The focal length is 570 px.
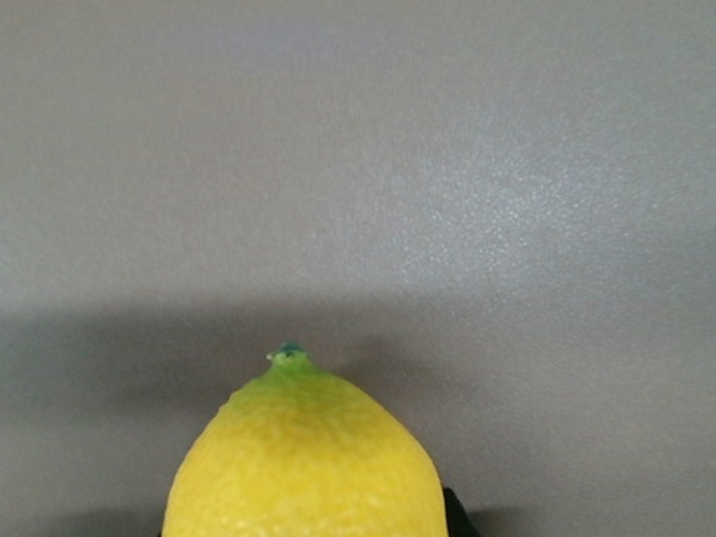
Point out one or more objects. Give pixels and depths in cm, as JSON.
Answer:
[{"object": "lemon", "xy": [307, 503], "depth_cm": 9.9}]

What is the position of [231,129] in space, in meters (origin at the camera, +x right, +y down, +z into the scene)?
(-0.035, -0.038, 0.158)

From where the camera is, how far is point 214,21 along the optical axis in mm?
159

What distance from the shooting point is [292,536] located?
3.76 inches

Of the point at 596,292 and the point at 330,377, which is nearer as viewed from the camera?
the point at 330,377

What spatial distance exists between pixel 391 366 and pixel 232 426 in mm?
54

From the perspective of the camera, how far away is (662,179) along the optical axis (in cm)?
15.6

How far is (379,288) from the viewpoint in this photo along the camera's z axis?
0.156 metres

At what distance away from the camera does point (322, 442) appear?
10.8 centimetres

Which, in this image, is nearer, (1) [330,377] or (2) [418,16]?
(1) [330,377]

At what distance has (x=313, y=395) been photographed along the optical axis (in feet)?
0.390

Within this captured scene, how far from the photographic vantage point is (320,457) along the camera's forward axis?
105mm

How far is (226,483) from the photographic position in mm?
104

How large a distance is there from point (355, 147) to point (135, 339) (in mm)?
81

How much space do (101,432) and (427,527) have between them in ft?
0.325

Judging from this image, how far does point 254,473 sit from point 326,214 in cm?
7.6

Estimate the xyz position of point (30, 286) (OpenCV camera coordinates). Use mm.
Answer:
(-91, 5, 158)
